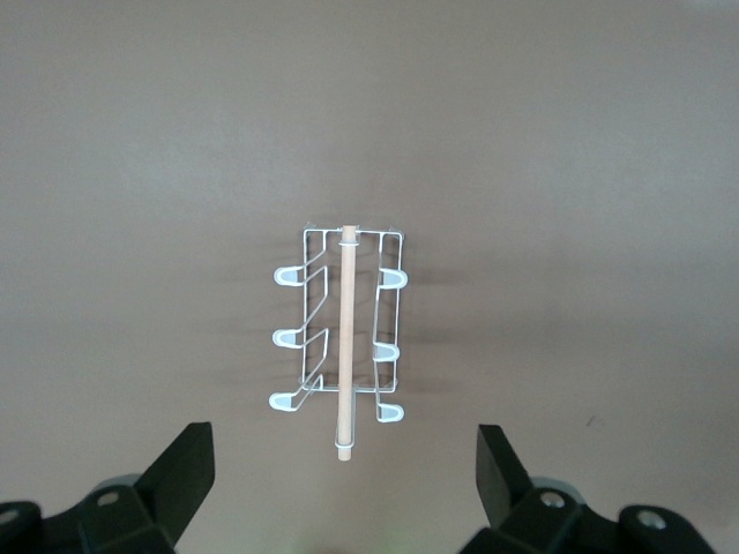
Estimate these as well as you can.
- Determine whether the wooden rod at (344, 426) is positioned to the right of the gripper in the frame.
A: No
B: Yes
- A
- How much farther forward along the gripper's pointing direction is the wooden rod at (344, 426) than the fingertips?
A: 33.3 in
B: 11.7 in
C: 19.8 in
D: 7.0 in
- B
